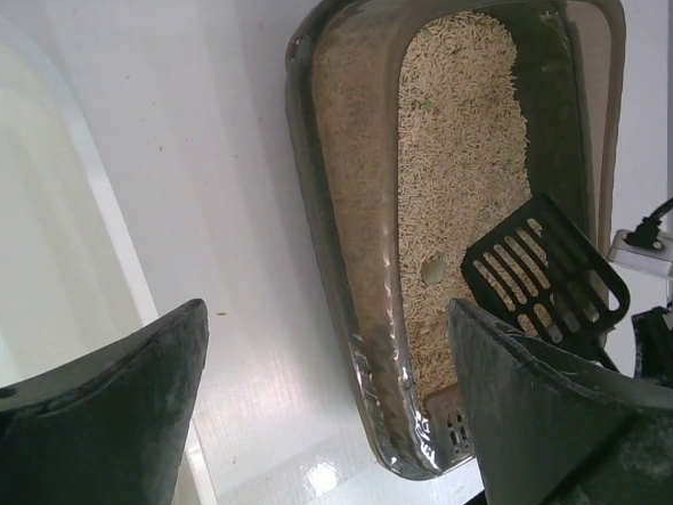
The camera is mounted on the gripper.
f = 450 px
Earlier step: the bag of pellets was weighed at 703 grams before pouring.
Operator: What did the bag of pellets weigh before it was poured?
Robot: 703 grams
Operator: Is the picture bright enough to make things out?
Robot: Yes, it's well lit, with a bright reflection on the pale surface near the bottom.
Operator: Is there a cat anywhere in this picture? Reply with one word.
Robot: No
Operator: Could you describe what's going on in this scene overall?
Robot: A dark-rimmed tray holding a layer of beige pellets sits on a pale surface, with a black slotted scoop over it. Two dark gripper fingers reach in from the bottom of the view, and part of a whitish object is visible on the left.
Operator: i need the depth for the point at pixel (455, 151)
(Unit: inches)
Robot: 14.7 inches.
